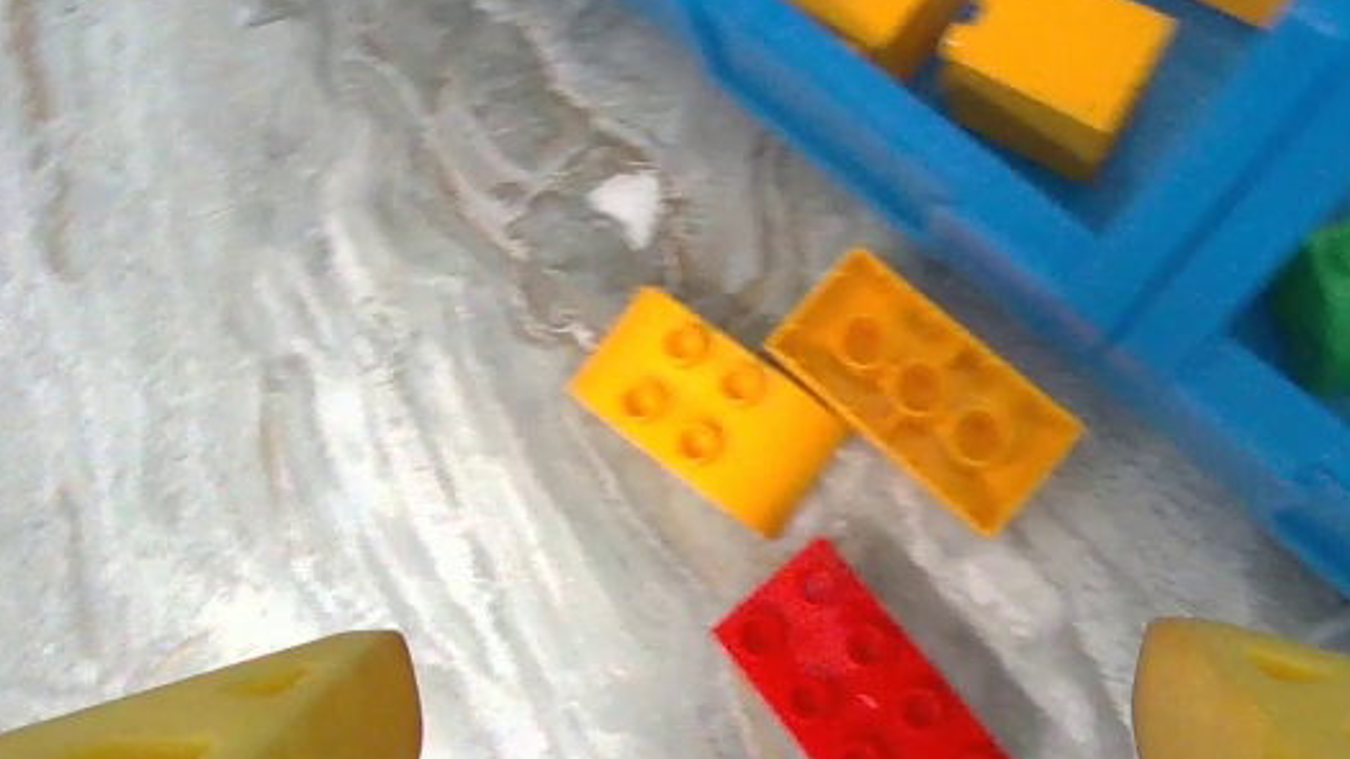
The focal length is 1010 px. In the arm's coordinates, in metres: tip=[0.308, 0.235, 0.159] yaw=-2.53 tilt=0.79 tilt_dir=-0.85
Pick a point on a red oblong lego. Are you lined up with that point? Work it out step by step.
Red oblong lego: pixel (867, 713)
Where the gripper would land, going straight down: (845, 658)
Error right in the image ≈ 0.005 m
Error up in the image ≈ -0.011 m
Image right, in the arm's axes = (cos(yaw), sin(yaw)) = (cos(-2.53), sin(-2.53)) = (-0.819, -0.574)
Image up, in the arm's axes = (-sin(yaw), cos(yaw)) = (0.574, -0.819)
Move = error right × image right + error up × image up = 0.005 × (-0.819, -0.574) + (-0.011) × (0.574, -0.819) = (-0.010, 0.006) m
Goal = tip + move = (0.308, 0.235) + (-0.010, 0.006) = (0.298, 0.241) m
Distance to move = √((-0.010)² + 0.006²) = 0.012 m
Lined up (within 0.02 m)? 0.012 < 0.02, so yes
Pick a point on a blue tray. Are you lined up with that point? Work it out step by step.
Blue tray: pixel (816, 96)
Where the gripper would land, going straight down: (845, 658)
Error right in the image ≈ 0.001 m
Error up in the image ≈ 0.111 m
Image right, in the arm's axes = (cos(yaw), sin(yaw)) = (cos(-2.53), sin(-2.53)) = (-0.819, -0.574)
Image up, in the arm's axes = (-sin(yaw), cos(yaw)) = (0.574, -0.819)
Move = error right × image right + error up × image up = 0.001 × (-0.819, -0.574) + 0.111 × (0.574, -0.819) = (0.063, -0.091) m
Goal = tip + move = (0.308, 0.235) + (0.063, -0.091) = (0.371, 0.144) m
Distance to move = √(0.063² + (-0.091)²) = 0.111 m
Lined up (within 0.02 m)? 0.111 ≥ 0.02, so no
